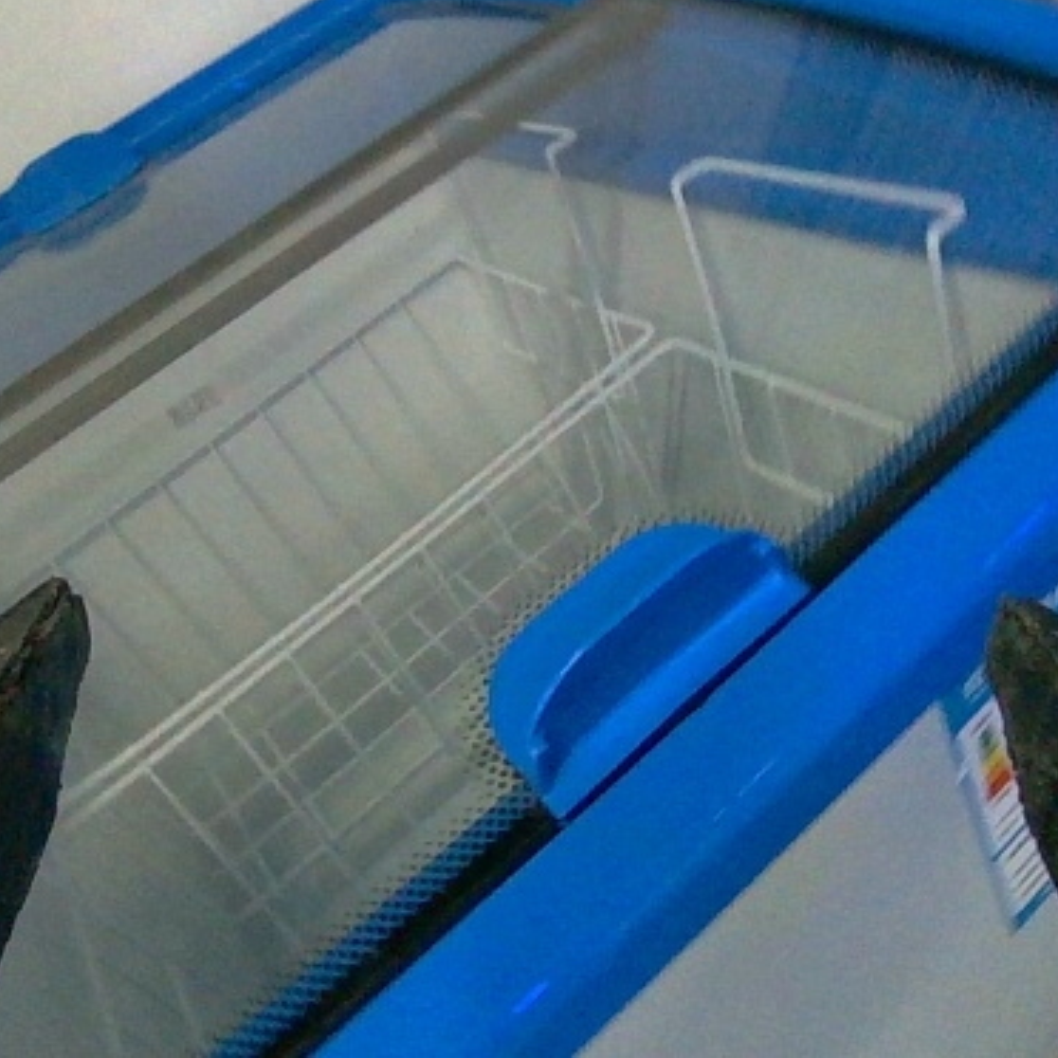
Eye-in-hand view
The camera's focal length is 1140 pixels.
* **the blue handle @ (647, 644) longest dimension (centimeters):** 7.4
* **width of the blue handle @ (647, 644) (centimeters):** 3.6
* **lens-to-blue handle @ (647, 644) distance (centimeters):** 25.2
